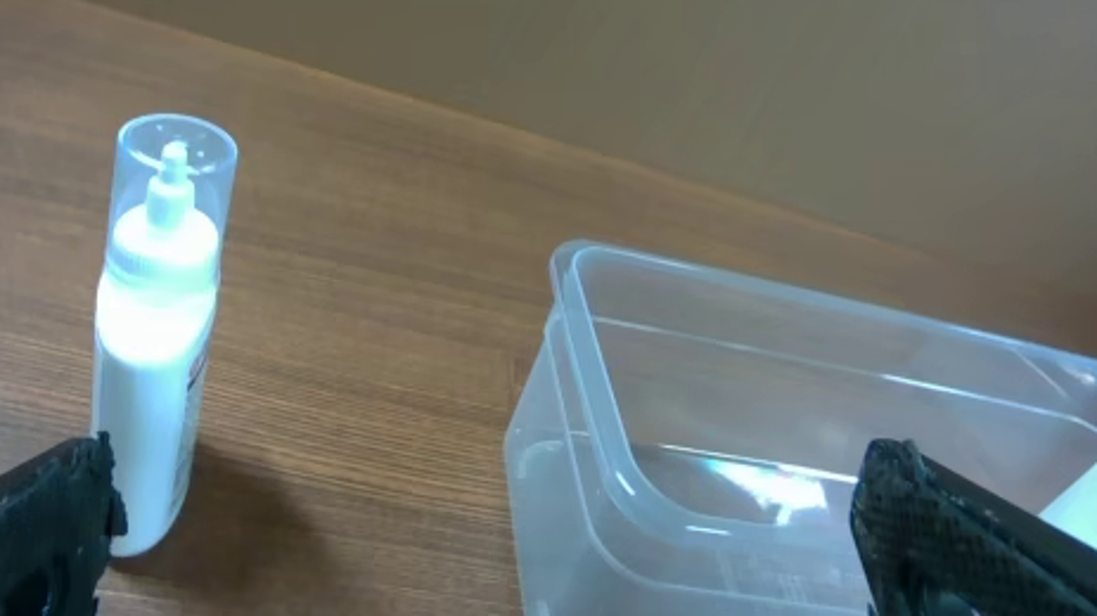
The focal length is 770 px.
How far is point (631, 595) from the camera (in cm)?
21.9
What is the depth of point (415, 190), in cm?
49.0
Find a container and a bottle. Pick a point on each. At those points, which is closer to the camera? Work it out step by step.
Container: at (721, 380), depth ≈ 34.5 cm
Bottle: at (174, 164), depth ≈ 19.8 cm
Depths: 19.8 < 34.5
Closer to the camera: bottle
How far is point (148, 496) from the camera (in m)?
0.226
